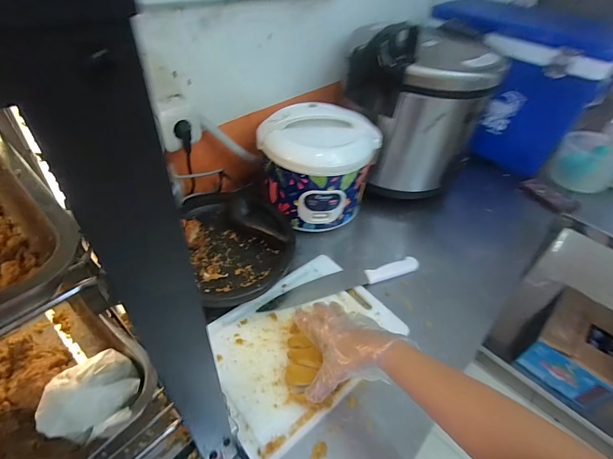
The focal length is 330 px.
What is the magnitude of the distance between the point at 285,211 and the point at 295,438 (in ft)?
1.420

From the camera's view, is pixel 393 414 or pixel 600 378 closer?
pixel 393 414

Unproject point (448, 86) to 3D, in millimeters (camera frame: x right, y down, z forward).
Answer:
(302, -306, 709)

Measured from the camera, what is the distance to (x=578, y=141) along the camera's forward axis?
0.947 metres

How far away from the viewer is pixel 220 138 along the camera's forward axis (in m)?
0.701

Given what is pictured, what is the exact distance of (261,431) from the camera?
49.0 cm

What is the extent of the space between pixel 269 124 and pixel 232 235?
249mm

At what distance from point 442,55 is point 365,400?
0.820 m

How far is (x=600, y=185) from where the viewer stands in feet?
3.277

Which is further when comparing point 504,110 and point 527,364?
point 527,364

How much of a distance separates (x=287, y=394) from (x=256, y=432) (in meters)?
0.070

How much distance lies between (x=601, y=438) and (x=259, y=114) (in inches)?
61.71

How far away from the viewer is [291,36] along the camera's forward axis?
744 mm

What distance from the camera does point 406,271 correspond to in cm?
74.2

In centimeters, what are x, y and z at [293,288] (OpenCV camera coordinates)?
(-2.6, 12.1, 67.9)

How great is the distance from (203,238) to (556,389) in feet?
4.498

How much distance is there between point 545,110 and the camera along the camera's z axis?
0.911 metres

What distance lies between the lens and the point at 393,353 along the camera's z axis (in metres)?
0.398

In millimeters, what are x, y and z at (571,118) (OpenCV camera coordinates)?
(728, -307, 914)

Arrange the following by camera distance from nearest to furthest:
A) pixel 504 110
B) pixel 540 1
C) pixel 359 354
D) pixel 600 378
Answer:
1. pixel 359 354
2. pixel 504 110
3. pixel 600 378
4. pixel 540 1

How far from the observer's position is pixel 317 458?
0.481 metres

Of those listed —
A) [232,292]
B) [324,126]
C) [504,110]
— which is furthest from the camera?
[504,110]

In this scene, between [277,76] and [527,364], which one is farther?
[527,364]
